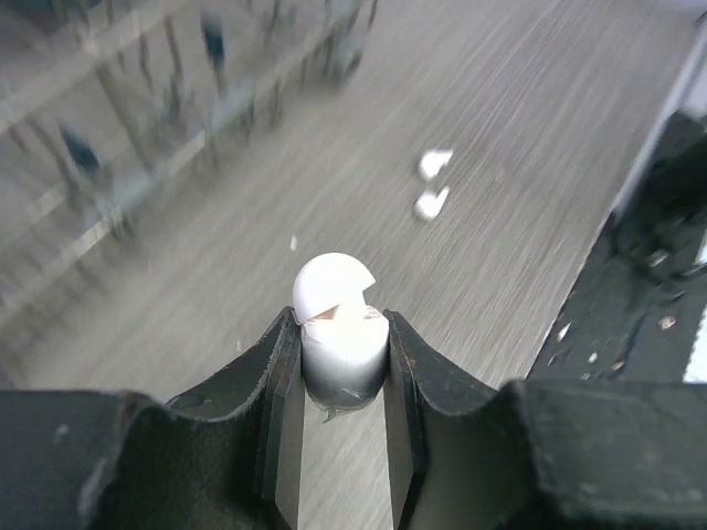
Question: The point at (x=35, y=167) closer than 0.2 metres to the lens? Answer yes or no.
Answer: No

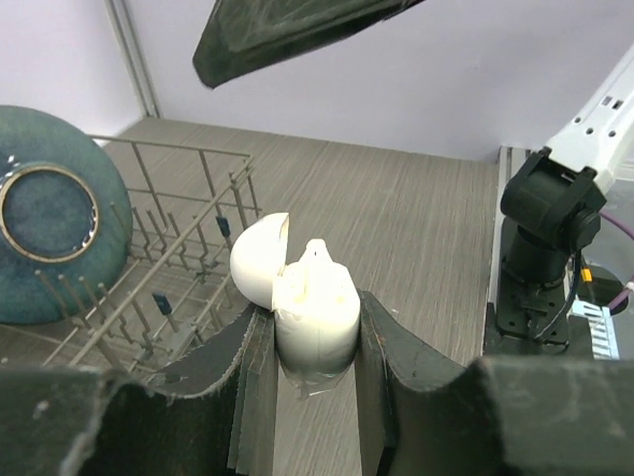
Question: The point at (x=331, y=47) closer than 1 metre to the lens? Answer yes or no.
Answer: Yes

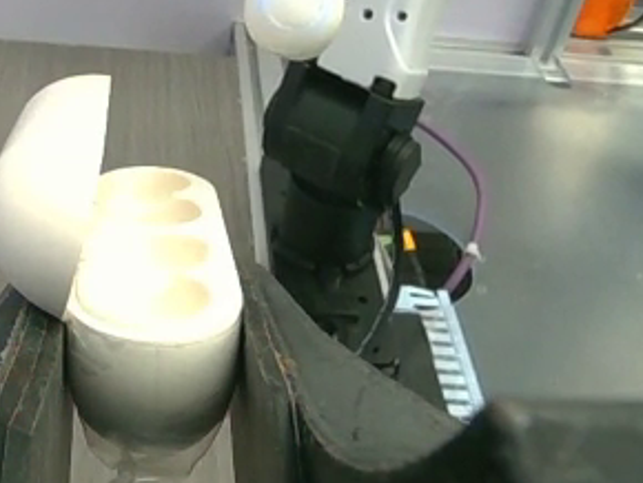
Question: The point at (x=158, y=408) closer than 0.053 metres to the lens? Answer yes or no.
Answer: No

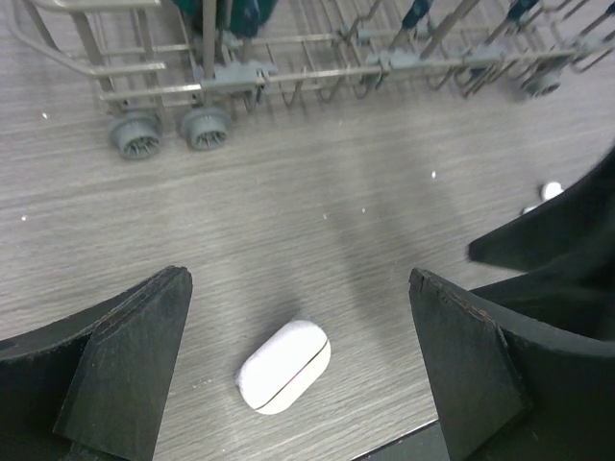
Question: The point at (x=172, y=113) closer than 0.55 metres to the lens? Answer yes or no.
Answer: Yes

